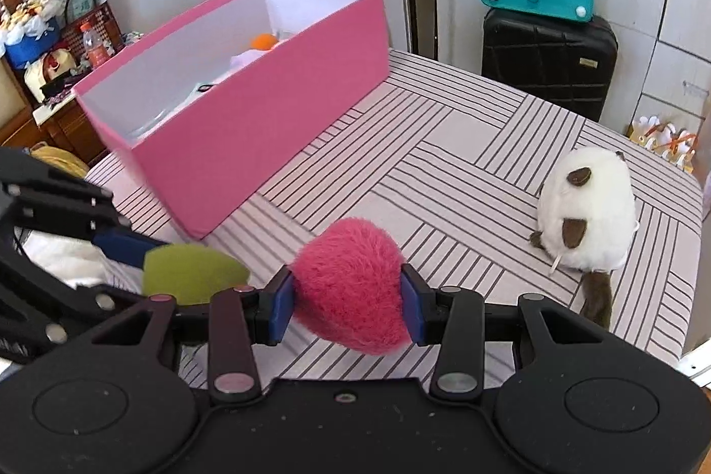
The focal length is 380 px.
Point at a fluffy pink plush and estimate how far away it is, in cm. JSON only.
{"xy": [348, 271], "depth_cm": 13.5}
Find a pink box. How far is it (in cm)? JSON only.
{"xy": [202, 155], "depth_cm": 26.4}
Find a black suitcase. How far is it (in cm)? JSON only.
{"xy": [559, 61], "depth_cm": 76.2}
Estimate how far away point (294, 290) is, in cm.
13.5
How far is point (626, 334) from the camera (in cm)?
19.1
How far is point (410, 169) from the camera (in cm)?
32.0
